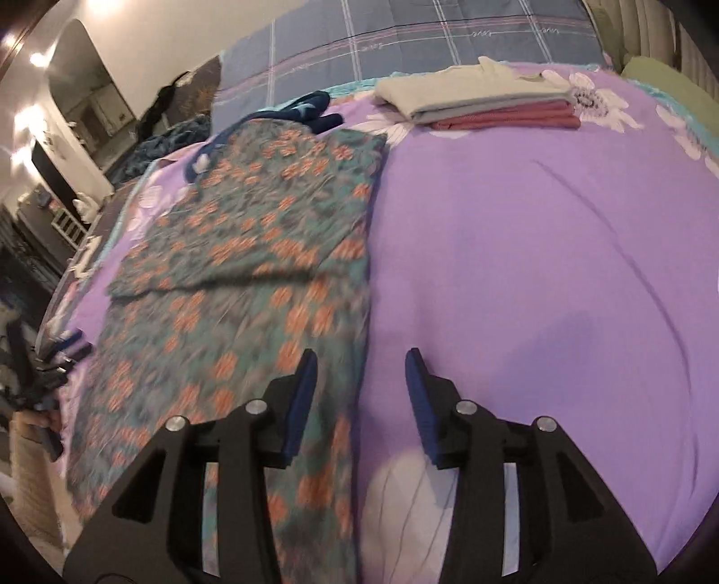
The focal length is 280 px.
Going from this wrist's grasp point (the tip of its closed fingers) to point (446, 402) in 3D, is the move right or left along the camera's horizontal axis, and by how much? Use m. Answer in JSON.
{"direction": "right", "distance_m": 0.028}

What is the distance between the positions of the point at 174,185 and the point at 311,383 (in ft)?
2.58

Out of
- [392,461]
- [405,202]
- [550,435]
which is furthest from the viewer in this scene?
[405,202]

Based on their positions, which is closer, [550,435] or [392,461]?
[550,435]

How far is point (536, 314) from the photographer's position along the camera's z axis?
11.0 centimetres

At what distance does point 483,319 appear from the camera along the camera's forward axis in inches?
4.74

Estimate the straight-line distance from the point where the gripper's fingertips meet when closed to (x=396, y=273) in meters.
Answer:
0.06

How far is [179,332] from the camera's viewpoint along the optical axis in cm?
20.9

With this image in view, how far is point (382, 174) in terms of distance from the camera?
222mm

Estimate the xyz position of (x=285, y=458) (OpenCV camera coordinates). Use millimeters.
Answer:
(-21, 49, 65)

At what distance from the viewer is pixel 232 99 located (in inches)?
31.41

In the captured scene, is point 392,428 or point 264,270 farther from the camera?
point 264,270

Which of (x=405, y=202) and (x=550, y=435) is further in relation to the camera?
(x=405, y=202)

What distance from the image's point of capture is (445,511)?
0.272 feet

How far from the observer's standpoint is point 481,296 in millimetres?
127

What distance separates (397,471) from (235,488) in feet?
0.26

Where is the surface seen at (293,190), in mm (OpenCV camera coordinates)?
(-69, -98, 268)

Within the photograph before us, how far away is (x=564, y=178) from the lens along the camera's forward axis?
152mm

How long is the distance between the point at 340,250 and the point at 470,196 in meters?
0.10

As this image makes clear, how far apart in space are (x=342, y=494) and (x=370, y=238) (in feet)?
0.50

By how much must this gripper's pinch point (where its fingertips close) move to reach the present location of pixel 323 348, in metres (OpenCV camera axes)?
(-0.021, -0.002, 0.017)

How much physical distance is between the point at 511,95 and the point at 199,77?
4.498 ft

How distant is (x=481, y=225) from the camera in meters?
0.15

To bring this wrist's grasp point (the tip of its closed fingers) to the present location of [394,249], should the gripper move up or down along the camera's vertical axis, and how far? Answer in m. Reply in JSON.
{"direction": "up", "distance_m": 0.058}

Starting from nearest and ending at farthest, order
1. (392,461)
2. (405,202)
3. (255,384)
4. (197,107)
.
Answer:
(392,461), (255,384), (405,202), (197,107)

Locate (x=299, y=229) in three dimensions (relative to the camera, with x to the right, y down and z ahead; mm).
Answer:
(-50, -45, 220)

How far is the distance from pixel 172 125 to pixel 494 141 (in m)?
1.53
